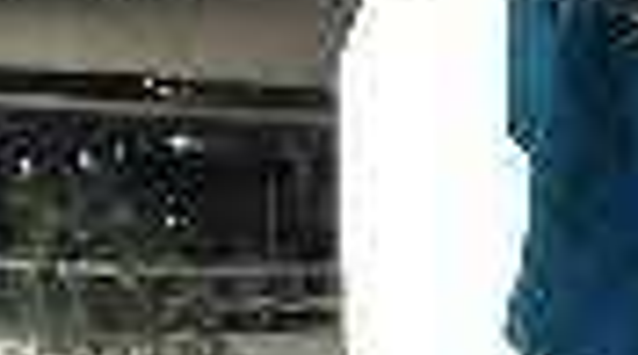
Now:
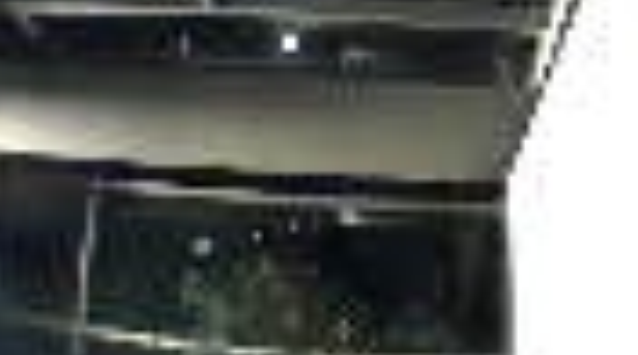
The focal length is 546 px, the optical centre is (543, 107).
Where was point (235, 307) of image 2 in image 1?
[64, 207]
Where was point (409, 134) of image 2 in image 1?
[243, 35]
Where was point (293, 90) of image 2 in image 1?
out of view
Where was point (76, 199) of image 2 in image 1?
out of view
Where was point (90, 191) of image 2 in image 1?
out of view
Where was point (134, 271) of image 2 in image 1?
out of view
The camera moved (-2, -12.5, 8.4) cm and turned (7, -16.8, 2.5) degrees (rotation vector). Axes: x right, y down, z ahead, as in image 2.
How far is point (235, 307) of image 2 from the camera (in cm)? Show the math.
In image 1: (64, 207)
Lens distortion: too large to triangulate
Depth ~ 220.1 cm
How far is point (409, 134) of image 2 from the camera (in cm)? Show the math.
In image 1: (243, 35)
Lens distortion: too large to triangulate
Depth ~ 294.2 cm
